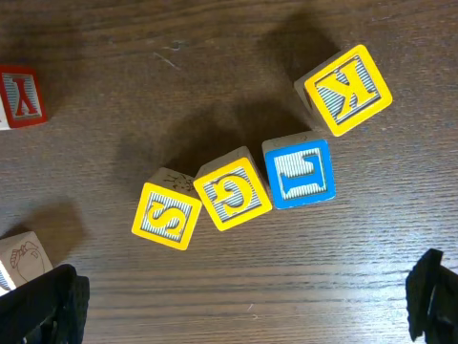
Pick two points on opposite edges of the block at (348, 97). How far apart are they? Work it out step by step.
True span: about 3.2 cm
Edge pixels: (326, 61), (363, 121)
Span in the image = sqrt((363 - 326)^2 + (121 - 61)^2) = 70 px
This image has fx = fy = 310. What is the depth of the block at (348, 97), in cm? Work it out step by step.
Distance = focal length * true span / span in the image = 310 * 3.2 / 70 = 14.2 cm
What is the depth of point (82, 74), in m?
0.170
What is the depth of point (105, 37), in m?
0.165
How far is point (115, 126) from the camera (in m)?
0.177
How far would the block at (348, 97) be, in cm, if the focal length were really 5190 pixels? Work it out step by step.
Distance = focal length * true span / span in the image = 5190 * 3.2 / 70 = 237.3 cm
